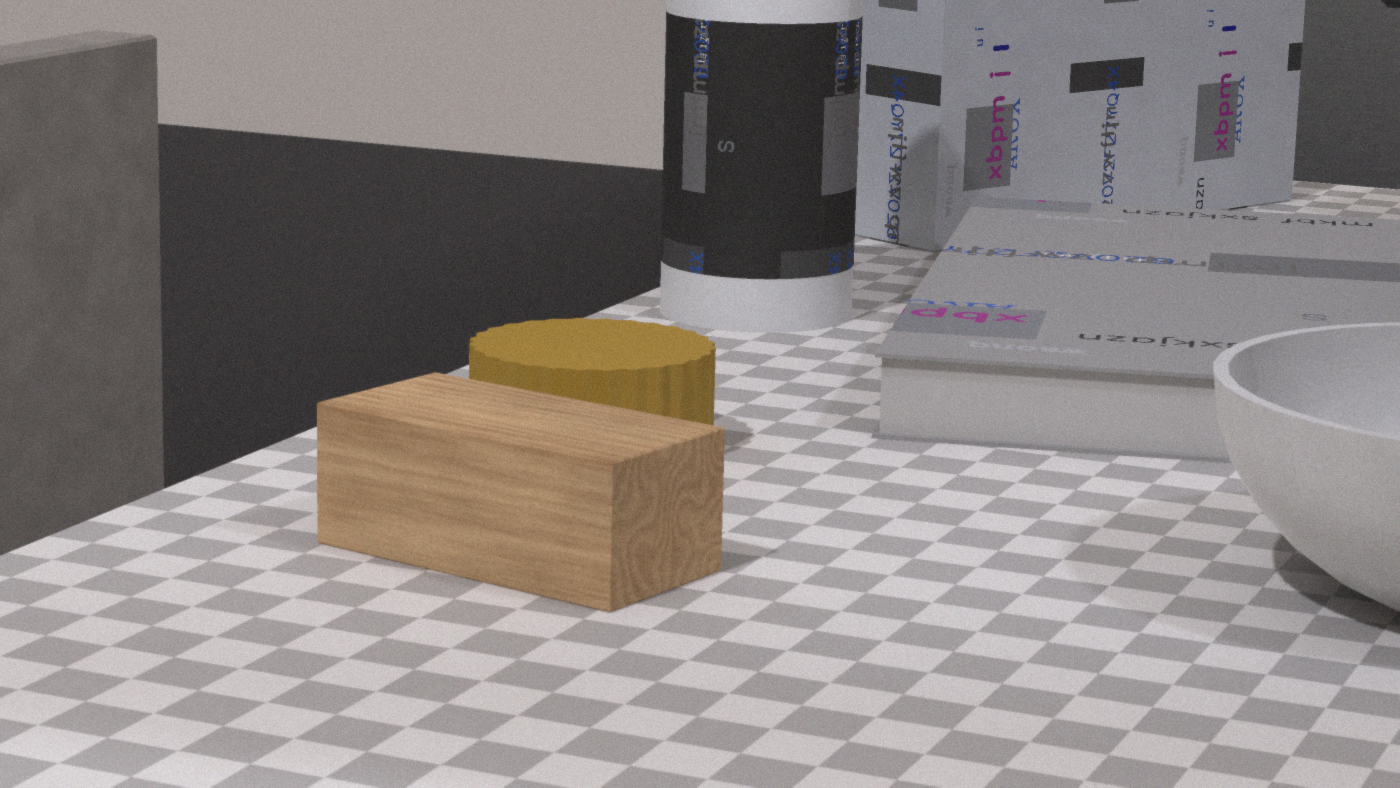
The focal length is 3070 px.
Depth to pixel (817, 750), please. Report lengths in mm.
Roughly 518 millimetres.
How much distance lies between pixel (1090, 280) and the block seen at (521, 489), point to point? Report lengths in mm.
Roughly 270 millimetres.
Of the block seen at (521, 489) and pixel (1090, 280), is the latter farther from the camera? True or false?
True.
